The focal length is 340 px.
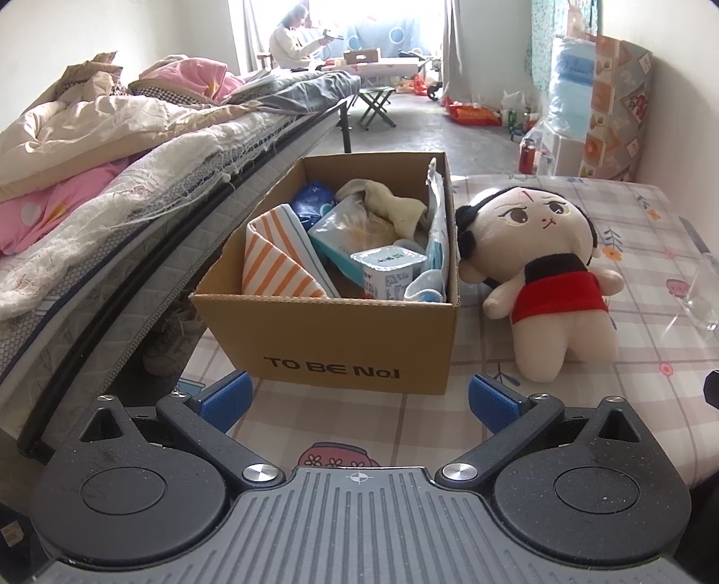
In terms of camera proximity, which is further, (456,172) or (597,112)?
(456,172)

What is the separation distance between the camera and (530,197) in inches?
12.00

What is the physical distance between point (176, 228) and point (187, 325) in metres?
0.280

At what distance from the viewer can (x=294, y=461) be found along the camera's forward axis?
253 millimetres

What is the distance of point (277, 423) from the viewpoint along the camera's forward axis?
0.924 ft

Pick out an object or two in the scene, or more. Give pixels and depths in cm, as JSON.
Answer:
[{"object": "plush doll", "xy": [544, 270], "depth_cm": 26.9}, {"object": "open cardboard box", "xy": [342, 342], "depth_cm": 25.5}, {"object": "orange-striped cloth", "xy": [274, 261], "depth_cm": 32.1}, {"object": "bed", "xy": [113, 189], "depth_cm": 44.3}, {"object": "beige cloth", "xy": [396, 207], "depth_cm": 41.0}]

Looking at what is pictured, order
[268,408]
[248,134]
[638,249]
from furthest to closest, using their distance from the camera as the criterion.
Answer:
1. [248,134]
2. [638,249]
3. [268,408]

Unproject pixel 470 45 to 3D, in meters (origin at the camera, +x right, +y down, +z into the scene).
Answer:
(0.830, -1.929, 1.947)

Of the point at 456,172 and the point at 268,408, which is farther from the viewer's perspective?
the point at 456,172

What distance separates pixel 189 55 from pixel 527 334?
3.586 meters

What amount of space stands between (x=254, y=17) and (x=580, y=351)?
3.687m

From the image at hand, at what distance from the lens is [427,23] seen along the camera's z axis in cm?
276.2

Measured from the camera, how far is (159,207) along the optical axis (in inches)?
19.64

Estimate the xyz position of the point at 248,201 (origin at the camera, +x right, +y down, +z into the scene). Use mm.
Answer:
(-321, -278, 901)

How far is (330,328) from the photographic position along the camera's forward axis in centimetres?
24.7

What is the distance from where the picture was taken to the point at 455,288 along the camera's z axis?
0.747 ft

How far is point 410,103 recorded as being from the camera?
2733 millimetres

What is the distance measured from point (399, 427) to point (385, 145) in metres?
1.961
